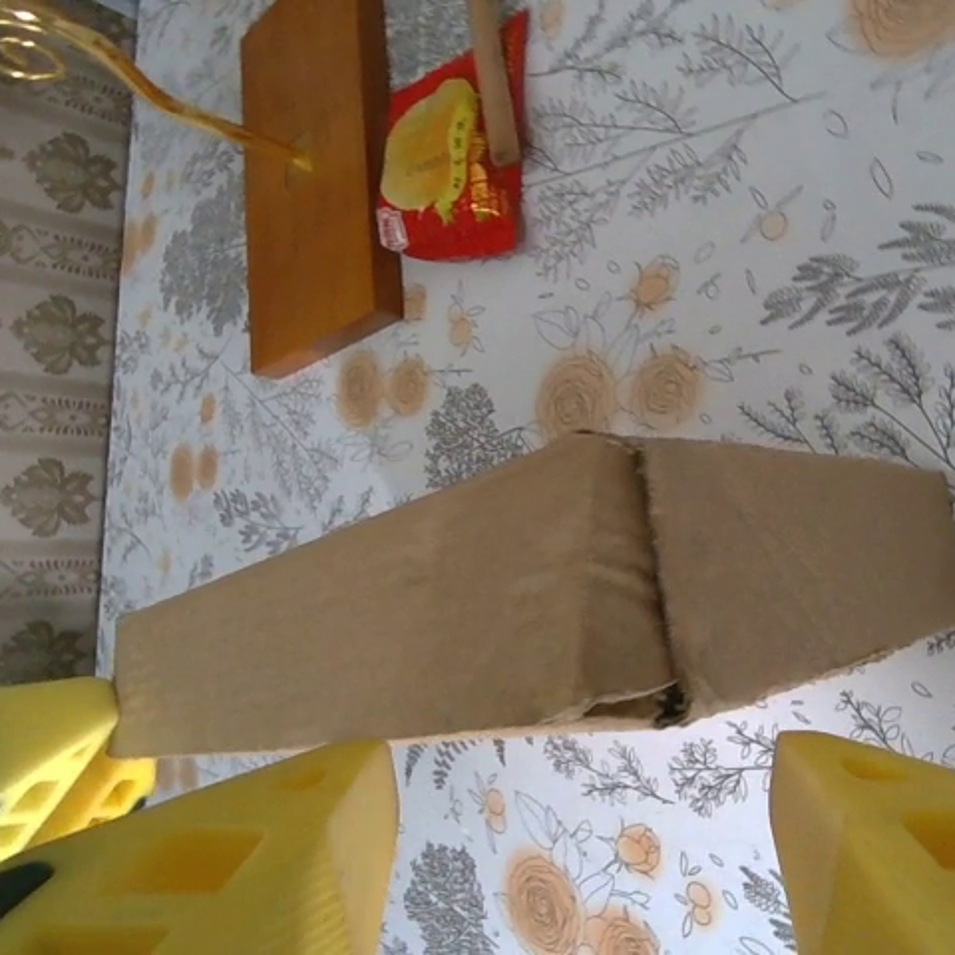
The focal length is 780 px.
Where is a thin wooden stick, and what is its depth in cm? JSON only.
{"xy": [496, 134], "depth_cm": 30.7}
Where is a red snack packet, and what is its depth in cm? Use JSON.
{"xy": [446, 207], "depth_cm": 32.5}
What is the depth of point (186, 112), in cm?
36.4
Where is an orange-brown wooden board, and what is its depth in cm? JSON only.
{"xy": [323, 283], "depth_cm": 39.0}
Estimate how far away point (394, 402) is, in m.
0.38
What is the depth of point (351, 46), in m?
0.38
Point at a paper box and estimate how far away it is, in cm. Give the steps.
Pixel: (601, 581)
Edge pixels: (526, 456), (542, 726)
Span in pixels = √((542 - 526)² + (726 - 456)²) = 270 px
True span ≈ 3.8 cm
Depth = focal length · true span / span in pixels = 780 · 3.8 / 270 = 11.0 cm
